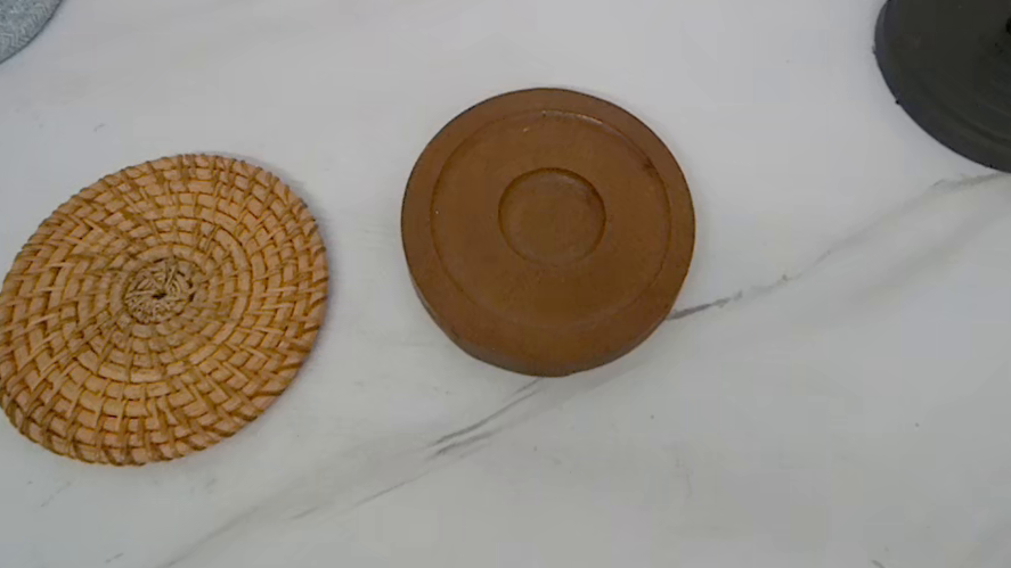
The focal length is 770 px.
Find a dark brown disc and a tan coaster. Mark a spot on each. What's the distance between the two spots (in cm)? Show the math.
Dark brown disc: pixel (551, 229), depth ≈ 28.7 cm
Tan coaster: pixel (163, 295), depth ≈ 26.2 cm
Gap in the image plane ≈ 13.3 cm
Depth gap = 28.7 - 26.2 = 2.5 cm
Total distance = sqrt(gap in the image plane^2 + depth gap^2) = sqrt(13.3^2 + 2.5^2) = 13.5 cm
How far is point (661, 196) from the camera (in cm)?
29.3
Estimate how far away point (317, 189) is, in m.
0.292
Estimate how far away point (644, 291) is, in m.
0.273
